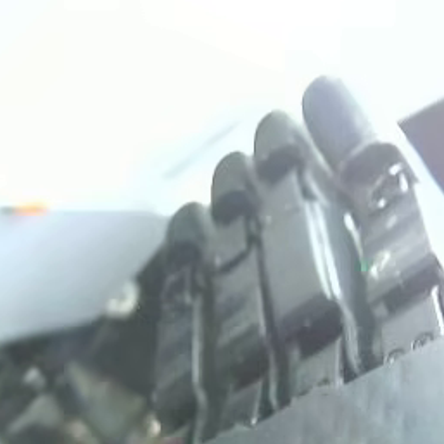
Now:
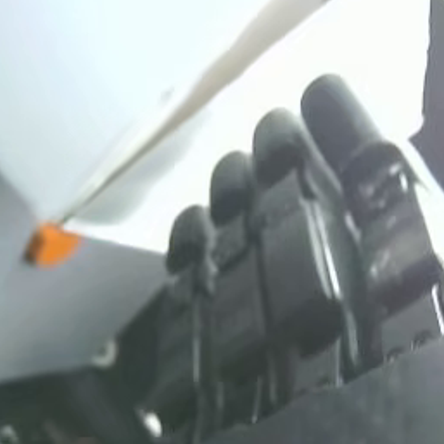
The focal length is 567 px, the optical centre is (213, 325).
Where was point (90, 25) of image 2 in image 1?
out of view
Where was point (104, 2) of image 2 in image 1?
out of view
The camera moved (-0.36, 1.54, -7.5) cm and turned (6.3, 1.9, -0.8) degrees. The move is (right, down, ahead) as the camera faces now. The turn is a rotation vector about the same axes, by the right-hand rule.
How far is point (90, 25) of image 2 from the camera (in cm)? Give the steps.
In image 1: out of view, so can't triangulate
Estimated depth ≈ 17.2 cm
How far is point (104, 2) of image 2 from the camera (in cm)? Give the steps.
In image 1: out of view, so can't triangulate
Estimated depth ≈ 17.1 cm
